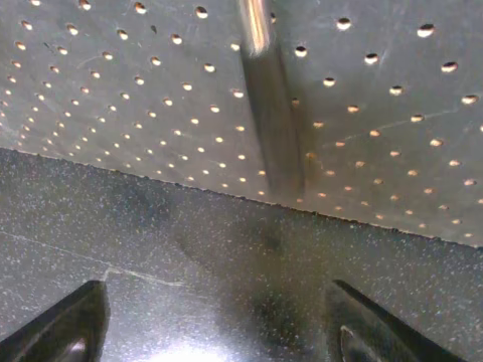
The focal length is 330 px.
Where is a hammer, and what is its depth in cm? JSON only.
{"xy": [272, 111], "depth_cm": 15.3}
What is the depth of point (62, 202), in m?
0.268
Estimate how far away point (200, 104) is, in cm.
16.8
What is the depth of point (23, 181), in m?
0.281
